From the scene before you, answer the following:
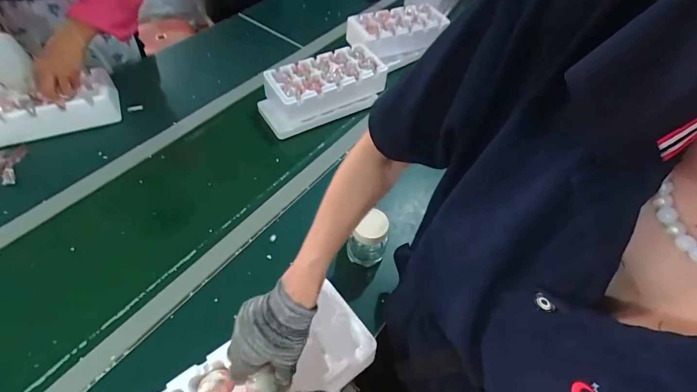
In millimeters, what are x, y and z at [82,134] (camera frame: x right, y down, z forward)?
(-587, -136, 765)

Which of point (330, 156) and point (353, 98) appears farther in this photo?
point (353, 98)

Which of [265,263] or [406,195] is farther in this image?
[406,195]

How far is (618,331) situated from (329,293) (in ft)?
1.303

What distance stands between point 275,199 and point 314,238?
0.361 metres

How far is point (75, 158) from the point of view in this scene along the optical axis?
74.3 centimetres

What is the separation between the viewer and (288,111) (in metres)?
0.846

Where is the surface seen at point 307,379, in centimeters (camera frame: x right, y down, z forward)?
(-5.4, 24.0, 45.3)

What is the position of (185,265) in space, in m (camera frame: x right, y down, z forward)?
(-0.308, 0.132, 0.656)

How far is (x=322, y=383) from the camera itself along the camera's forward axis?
456 mm

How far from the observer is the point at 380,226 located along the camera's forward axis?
0.599 metres

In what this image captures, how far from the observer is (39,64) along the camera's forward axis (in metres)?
0.683

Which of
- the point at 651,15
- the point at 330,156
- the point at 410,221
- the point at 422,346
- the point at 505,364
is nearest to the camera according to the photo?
the point at 651,15

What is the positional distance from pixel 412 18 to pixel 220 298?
3.266 ft

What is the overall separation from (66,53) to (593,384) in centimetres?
95.9

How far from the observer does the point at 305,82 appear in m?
0.874

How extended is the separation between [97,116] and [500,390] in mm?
936

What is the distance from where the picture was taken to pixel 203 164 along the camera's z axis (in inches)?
34.19

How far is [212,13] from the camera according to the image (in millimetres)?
1847

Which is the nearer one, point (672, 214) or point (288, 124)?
point (672, 214)

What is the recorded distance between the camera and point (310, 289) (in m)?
0.387

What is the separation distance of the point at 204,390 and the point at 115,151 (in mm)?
602

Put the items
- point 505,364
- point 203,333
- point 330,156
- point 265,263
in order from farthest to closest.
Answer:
point 330,156 > point 265,263 > point 203,333 > point 505,364
